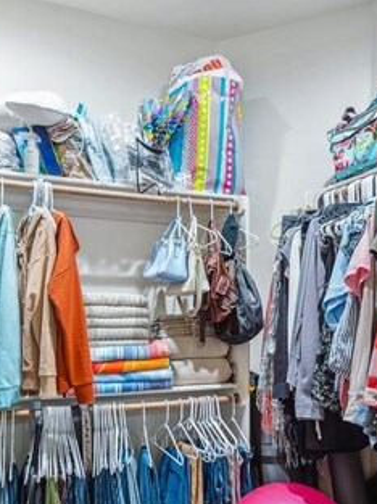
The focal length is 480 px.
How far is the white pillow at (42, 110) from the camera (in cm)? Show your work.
Edge pixels: (6, 108), (70, 108)
Physical span ≈ 26.9 cm
Span in pixels = 70 - 6 = 64 px
Distance from the camera = focal length * physical span / span in pixels = 480 * 26.9 / 64 = 201.8 cm
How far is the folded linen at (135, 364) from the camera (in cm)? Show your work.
Edge pixels: (92, 368), (169, 364)
Physical span ≈ 36.9 cm
Span in pixels = sqrt((169 - 92)^2 + (368 - 364)^2) = 77 px
Distance from the camera = focal length * physical span / span in pixels = 480 * 36.9 / 77 = 230.0 cm
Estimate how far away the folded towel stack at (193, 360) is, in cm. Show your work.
Edge pixels: (170, 364), (232, 364)
Physical span ≈ 32.1 cm
Span in pixels = 232 - 170 = 62 px
Distance from the camera = focal length * physical span / span in pixels = 480 * 32.1 / 62 = 248.5 cm
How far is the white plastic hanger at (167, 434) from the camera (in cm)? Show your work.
Edge pixels: (165, 400), (176, 459)
Physical span ≈ 30.7 cm
Span in pixels = sqrt((176 - 165)^2 + (459 - 400)^2) = 60 px
Distance from the camera = focal length * physical span / span in pixels = 480 * 30.7 / 60 = 245.6 cm
